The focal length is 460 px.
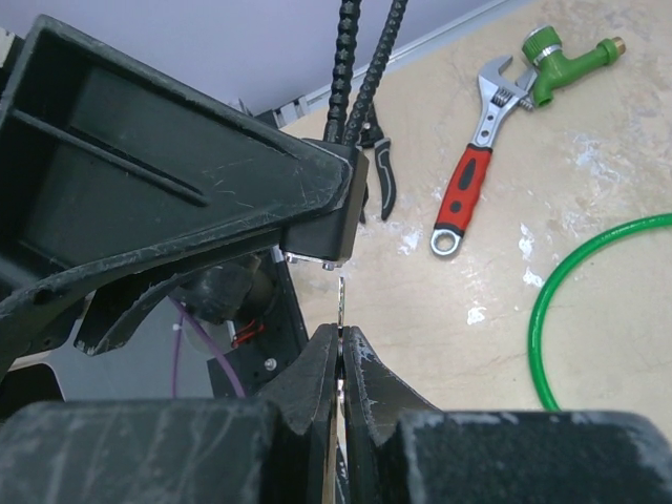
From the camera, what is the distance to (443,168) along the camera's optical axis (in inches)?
20.79

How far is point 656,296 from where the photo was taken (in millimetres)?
414

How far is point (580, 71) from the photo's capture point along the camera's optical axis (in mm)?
493

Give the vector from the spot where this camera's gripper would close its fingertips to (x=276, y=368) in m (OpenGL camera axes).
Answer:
(-0.068, -0.102, -0.365)

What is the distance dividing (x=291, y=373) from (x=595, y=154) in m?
0.49

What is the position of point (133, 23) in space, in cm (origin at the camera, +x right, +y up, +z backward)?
(-22.9, 25.8, -52.1)

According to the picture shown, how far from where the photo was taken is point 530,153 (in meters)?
0.50

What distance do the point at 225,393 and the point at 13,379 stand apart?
0.37 meters

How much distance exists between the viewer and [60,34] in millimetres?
107

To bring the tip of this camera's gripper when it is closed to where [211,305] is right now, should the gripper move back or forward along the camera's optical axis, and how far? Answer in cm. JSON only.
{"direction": "forward", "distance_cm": 27.7}

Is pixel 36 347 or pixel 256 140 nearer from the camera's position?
pixel 256 140

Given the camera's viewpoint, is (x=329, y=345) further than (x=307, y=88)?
No

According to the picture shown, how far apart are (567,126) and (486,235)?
0.15 m

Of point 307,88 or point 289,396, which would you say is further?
point 307,88

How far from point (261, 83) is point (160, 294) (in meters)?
0.54

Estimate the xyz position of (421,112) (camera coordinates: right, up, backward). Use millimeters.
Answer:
(106, 171, -561)

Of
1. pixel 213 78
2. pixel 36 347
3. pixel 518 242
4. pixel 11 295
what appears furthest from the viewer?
pixel 213 78

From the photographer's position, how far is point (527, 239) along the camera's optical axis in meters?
0.47

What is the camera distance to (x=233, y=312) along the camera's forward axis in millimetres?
449

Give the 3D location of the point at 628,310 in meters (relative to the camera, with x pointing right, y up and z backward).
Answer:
(0.276, -0.055, -0.419)

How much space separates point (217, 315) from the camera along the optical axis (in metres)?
0.44

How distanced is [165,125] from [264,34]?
1.718ft

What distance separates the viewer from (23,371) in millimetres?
178

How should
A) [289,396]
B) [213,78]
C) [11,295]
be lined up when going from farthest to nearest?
[213,78]
[11,295]
[289,396]

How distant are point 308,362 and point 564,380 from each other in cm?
39.6

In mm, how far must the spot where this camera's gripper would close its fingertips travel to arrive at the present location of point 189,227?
60

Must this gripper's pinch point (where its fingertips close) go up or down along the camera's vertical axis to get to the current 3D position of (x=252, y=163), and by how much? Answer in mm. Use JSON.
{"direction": "up", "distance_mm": 50}
